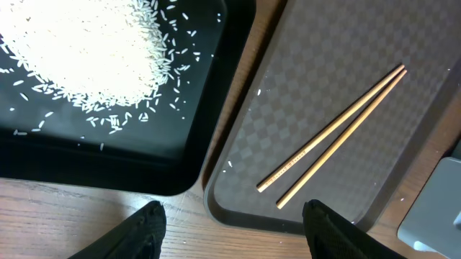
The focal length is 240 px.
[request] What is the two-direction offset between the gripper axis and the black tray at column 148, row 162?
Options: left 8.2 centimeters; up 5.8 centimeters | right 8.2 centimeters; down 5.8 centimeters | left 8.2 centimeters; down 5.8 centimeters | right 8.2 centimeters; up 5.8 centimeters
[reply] left 8.2 centimeters; down 5.8 centimeters
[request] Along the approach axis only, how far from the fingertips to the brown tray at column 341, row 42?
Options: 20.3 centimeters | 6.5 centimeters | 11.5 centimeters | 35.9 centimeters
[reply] 20.3 centimeters
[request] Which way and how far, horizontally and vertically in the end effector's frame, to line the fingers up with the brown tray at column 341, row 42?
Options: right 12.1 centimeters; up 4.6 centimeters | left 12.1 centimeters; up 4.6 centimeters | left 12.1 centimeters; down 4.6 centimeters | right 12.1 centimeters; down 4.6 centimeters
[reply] right 12.1 centimeters; up 4.6 centimeters
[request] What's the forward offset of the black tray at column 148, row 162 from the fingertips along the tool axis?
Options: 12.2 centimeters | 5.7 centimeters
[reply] 12.2 centimeters
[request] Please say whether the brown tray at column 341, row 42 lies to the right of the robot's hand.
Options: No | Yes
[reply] Yes
